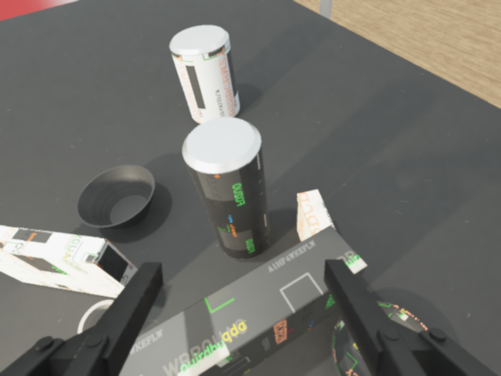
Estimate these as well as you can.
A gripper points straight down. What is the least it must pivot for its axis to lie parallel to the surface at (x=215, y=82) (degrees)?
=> 0 deg
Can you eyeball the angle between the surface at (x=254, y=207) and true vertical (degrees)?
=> 0 deg
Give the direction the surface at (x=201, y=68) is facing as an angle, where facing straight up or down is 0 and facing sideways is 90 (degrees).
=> 90 deg
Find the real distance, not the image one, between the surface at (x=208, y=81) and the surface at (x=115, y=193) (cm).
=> 17.7 centimeters
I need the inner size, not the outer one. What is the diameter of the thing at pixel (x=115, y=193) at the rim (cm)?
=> 8.0 centimeters
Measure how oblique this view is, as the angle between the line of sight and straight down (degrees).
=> 39 deg
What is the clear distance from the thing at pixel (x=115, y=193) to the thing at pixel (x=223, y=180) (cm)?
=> 7.2 centimeters
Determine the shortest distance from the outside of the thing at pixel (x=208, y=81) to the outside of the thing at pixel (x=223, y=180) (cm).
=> 16.0 centimeters
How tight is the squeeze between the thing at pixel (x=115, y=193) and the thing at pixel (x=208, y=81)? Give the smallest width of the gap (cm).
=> 11.9 centimeters
